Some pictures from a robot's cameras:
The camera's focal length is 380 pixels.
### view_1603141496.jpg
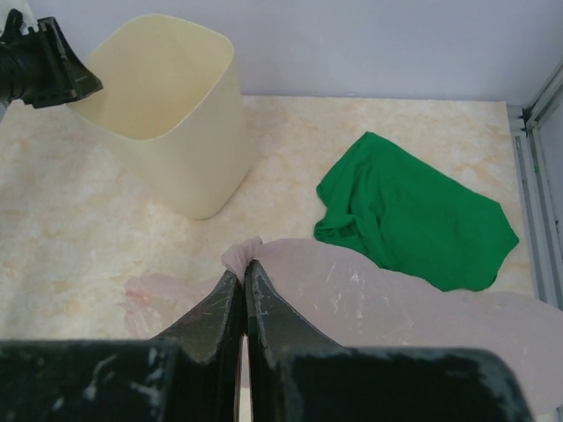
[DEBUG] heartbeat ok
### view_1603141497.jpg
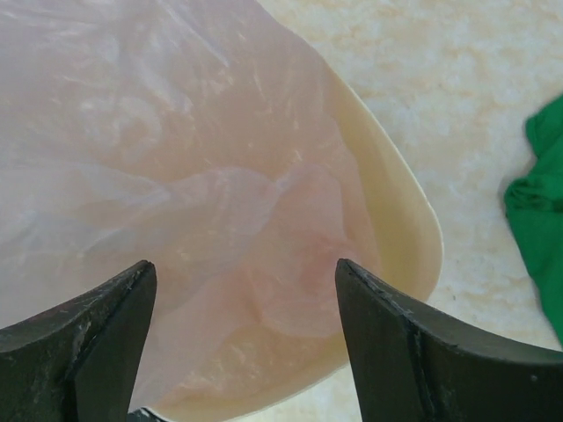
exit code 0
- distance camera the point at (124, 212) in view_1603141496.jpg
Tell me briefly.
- Depth: 71.7 cm.
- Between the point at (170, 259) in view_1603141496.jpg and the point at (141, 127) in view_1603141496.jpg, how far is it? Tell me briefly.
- Just about 23.6 cm.
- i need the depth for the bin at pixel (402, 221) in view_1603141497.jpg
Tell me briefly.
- Close to 21.9 cm.
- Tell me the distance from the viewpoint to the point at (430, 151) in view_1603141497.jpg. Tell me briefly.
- About 47.6 cm.
